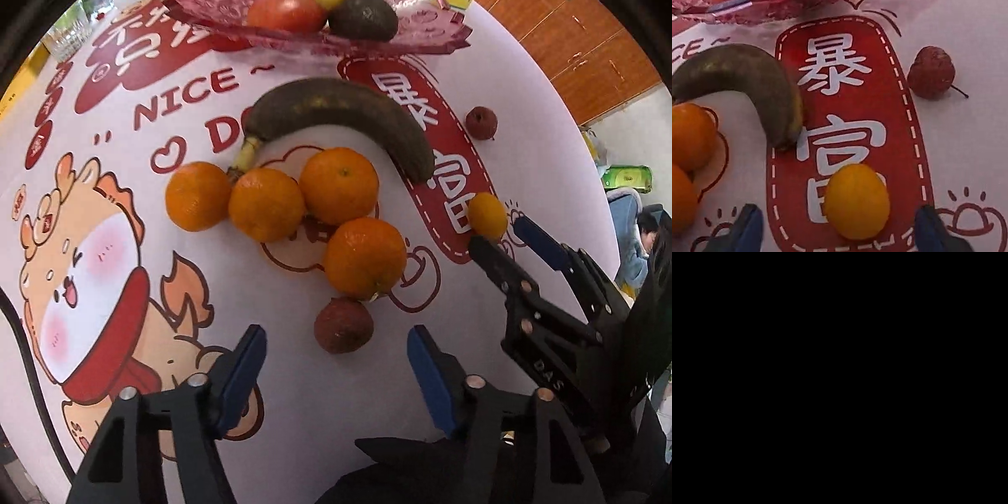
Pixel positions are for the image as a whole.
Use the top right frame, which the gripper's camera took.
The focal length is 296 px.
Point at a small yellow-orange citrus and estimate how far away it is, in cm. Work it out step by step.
Pixel: (856, 201)
Endpoints: (831, 176), (883, 229)
Apparent span = sqrt((883 - 831)^2 + (229 - 176)^2) = 74 px
Actual span: about 3.4 cm
Distance = focal length * actual span / apparent span = 296 * 3.4 / 74 = 13.6 cm
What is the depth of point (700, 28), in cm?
29.2
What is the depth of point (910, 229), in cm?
14.0
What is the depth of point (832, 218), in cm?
13.0
